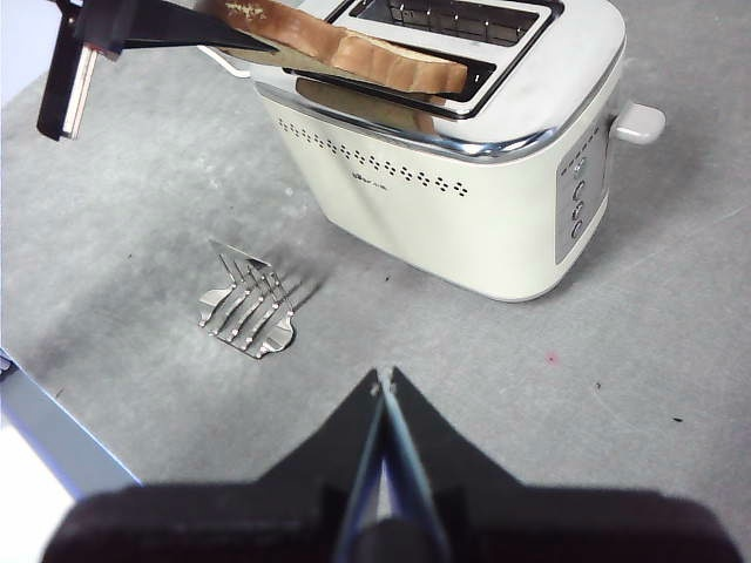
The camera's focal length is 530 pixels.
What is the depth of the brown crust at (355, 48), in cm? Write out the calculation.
Actual span ≈ 13.6 cm
Endpoints: (228, 23), (466, 71)
Span in pixels = sqrt((466 - 228)^2 + (71 - 23)^2) = 243 px
Depth = focal length * actual span / span in pixels = 530 * 13.6 / 243 = 29.7 cm
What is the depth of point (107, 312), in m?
0.556
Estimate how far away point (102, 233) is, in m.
0.627
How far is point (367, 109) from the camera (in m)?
0.336
